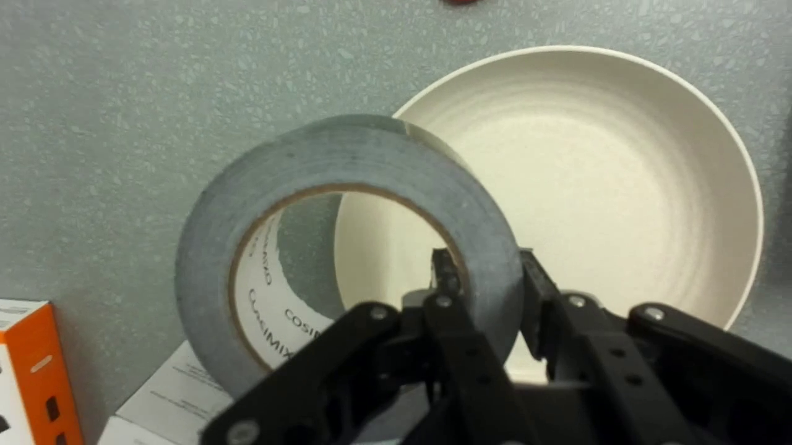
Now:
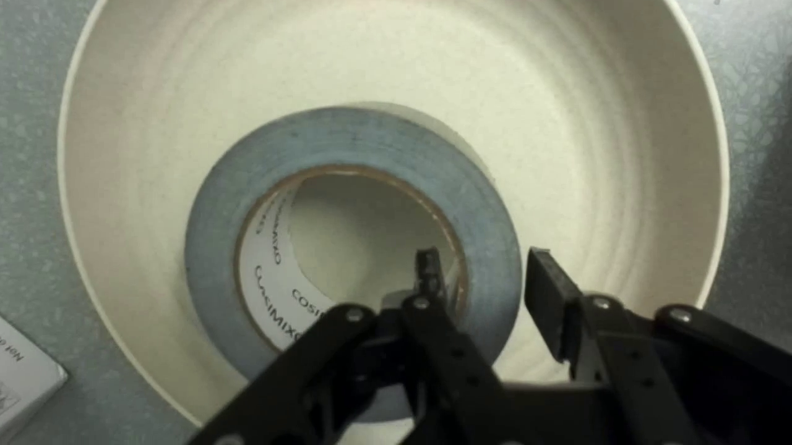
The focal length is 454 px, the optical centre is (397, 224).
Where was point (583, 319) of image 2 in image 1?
on the gripper
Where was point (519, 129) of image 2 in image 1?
[621, 189]
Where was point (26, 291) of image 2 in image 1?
hidden
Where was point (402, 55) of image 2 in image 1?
[538, 163]
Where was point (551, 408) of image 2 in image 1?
on the gripper
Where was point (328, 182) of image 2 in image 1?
hidden
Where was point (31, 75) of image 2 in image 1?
[296, 223]
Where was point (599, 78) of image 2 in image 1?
[669, 152]
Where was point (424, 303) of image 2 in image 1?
on the gripper
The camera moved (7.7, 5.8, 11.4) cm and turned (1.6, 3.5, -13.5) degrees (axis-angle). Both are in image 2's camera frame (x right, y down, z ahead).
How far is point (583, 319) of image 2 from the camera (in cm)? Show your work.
Match in image 1: it moves with the camera, so can't triangulate
Depth by eye ≈ 12.0 cm
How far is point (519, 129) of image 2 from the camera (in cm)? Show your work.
Match in image 1: (621, 189)
Lens distortion: small
Corrected for the turn = (621, 189) rotated by (-1.6, -3.5, 13.5) degrees = (588, 251)
Shift in y = 251 − 129 = 122 px
Pixels from centre = 251 − 224 = 27 px
Depth = (focal length × move down − pixels from centre × move ahead) / shift = (454 × 5.8 − 27 × 11.4) / 122 = (2633.2 − 307.8) / 122 = 2325.4 / 122 = 19.1 cm
